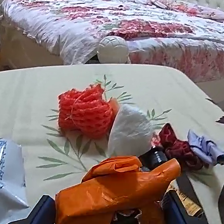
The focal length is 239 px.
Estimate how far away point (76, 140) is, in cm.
27.0
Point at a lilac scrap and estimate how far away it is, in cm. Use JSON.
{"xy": [208, 150], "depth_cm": 23.4}
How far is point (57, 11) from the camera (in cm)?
106.9
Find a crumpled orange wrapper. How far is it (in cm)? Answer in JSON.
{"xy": [105, 208], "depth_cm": 10.1}
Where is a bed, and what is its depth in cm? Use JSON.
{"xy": [144, 26], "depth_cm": 80.3}
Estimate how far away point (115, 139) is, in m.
0.225
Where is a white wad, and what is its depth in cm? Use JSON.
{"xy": [130, 129], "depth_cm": 21.9}
